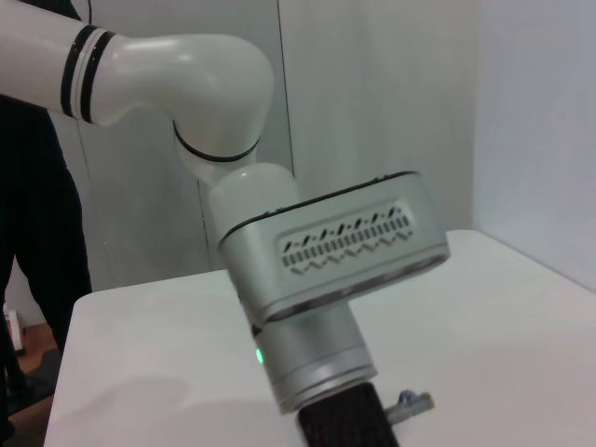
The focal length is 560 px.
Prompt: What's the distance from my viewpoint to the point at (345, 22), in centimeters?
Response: ~145.1 cm

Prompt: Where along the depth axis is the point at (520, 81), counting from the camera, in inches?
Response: ~28.2 in

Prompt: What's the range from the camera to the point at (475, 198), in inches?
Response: ~33.6 in

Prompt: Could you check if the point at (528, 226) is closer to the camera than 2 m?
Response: yes

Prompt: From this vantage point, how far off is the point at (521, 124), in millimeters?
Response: ~725 mm

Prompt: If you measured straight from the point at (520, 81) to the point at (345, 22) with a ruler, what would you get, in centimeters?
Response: ~82.5 cm

